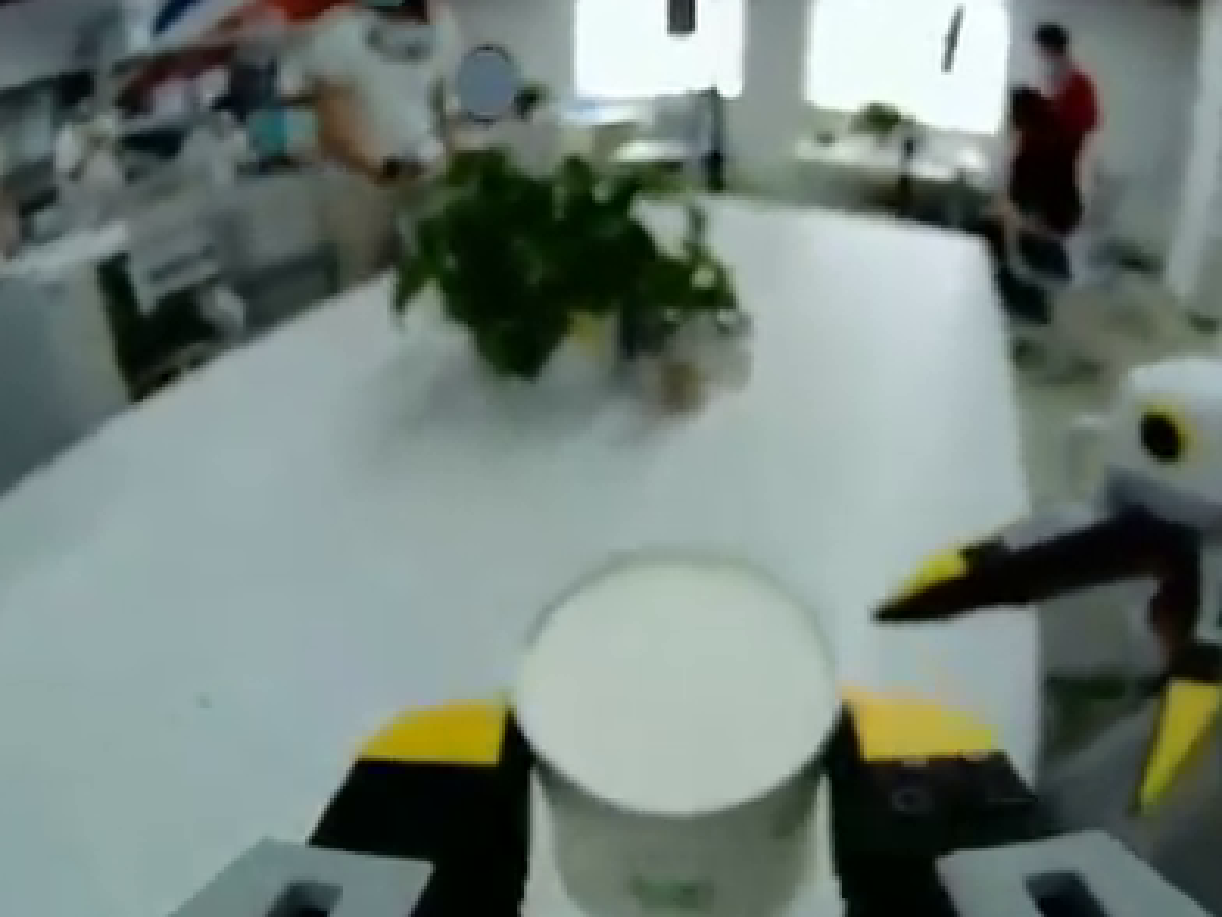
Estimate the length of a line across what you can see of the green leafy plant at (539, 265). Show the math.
Real span ~ 39.1 cm
Endpoints: (402, 256), (732, 280)
Span in pixels = sqrt((732 - 402)**2 + (280 - 256)**2) = 331 px
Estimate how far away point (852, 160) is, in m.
3.11
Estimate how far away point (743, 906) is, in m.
0.10
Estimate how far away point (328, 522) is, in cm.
60.3
